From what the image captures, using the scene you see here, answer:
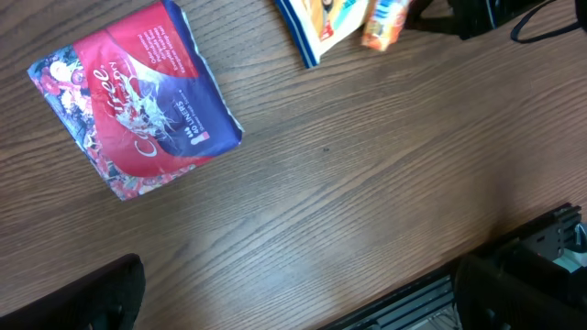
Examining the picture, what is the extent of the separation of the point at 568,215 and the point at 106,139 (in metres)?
0.640

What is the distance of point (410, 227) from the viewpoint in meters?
0.417

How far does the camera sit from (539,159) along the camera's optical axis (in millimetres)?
448

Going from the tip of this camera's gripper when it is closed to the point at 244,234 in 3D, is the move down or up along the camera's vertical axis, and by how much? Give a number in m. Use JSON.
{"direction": "down", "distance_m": 0.047}

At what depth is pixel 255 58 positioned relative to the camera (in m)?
0.307

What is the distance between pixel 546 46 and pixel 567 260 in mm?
347

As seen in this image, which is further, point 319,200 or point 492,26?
point 319,200

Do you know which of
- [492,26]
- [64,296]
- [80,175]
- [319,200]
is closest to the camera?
[64,296]

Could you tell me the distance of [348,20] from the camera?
29.6 cm

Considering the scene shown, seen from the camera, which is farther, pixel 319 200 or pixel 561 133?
pixel 561 133

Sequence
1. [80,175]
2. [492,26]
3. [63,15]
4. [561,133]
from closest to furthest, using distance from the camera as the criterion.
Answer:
1. [492,26]
2. [63,15]
3. [80,175]
4. [561,133]

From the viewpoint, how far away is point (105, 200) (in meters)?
0.305

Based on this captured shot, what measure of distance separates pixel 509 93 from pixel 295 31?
31.2cm

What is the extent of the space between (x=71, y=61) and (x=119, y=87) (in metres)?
0.037

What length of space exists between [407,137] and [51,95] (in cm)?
36.3

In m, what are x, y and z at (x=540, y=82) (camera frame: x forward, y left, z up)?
(0.410, -0.342, 0.116)

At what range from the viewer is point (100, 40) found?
223 mm

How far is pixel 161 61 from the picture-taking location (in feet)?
0.768

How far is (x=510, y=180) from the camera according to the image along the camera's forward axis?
1.453ft

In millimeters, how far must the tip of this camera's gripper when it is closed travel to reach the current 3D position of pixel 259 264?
291

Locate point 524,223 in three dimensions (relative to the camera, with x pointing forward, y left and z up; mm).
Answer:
(475, -370, -92)

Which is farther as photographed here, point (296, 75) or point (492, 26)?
point (296, 75)

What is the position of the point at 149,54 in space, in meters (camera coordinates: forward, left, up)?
(0.231, 0.114, 0.087)

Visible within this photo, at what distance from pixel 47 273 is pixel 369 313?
1.299 ft

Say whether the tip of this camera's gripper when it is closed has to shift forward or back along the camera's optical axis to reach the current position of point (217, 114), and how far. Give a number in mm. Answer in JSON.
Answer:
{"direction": "forward", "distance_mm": 163}

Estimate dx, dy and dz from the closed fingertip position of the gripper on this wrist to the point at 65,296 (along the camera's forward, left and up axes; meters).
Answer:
(-0.028, 0.051, 0.004)

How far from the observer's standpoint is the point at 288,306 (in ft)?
1.303
